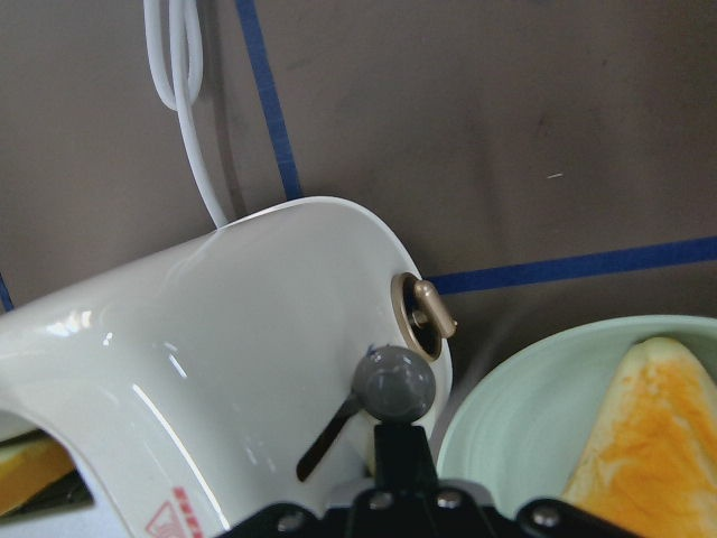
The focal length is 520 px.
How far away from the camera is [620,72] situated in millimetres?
209

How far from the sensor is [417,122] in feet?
0.791

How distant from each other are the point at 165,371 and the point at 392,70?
17.4cm

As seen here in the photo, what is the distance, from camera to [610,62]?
0.686 feet

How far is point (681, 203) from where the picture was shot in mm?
214

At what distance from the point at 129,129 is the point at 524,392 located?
25.8 centimetres

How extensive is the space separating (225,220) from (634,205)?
19.8cm

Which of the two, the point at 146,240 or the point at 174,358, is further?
the point at 146,240

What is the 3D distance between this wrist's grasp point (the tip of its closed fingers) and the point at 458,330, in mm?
112

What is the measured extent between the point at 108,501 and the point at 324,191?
0.556 feet

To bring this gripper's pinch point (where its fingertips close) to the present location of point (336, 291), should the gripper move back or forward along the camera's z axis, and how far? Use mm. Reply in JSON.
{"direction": "forward", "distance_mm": 19}

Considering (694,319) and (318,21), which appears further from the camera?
(318,21)

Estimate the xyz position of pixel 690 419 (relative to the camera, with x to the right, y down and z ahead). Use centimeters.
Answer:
(12.6, 6.0, 20.0)

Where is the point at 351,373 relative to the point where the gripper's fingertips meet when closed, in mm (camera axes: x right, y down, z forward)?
(-15, -26, 5)

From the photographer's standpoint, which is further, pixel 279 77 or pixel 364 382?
pixel 279 77

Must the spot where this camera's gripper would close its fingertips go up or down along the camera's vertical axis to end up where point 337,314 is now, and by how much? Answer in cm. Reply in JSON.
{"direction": "up", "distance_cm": 4.4}

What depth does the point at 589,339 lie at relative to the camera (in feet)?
0.738

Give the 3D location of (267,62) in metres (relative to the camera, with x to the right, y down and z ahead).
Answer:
(-0.049, -0.101, 0.257)

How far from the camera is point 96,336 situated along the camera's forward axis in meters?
0.124

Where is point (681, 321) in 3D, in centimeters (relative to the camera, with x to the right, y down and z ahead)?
(12.6, 2.2, 20.5)

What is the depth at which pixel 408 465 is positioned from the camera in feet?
0.430

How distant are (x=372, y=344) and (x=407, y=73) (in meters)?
0.129

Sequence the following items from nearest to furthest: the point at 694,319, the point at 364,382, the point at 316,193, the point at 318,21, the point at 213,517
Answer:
the point at 213,517 → the point at 364,382 → the point at 694,319 → the point at 318,21 → the point at 316,193

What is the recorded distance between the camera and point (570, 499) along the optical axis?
0.232m

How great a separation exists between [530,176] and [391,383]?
0.123 meters

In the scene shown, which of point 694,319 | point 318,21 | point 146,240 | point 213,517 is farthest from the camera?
point 146,240

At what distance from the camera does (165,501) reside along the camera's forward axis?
4.90 inches
